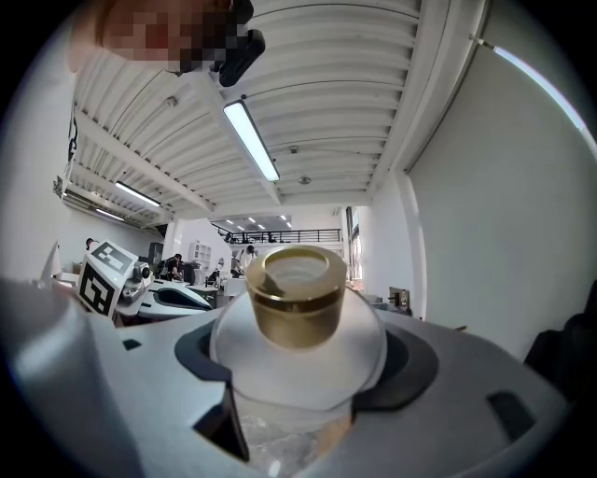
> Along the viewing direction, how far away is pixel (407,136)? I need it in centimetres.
The depth is 120.6cm.
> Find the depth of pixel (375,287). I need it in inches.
About 106.4in from the camera.
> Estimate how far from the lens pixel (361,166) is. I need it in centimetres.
About 214.2cm.
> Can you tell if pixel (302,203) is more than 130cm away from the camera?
yes
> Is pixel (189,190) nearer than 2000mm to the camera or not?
no
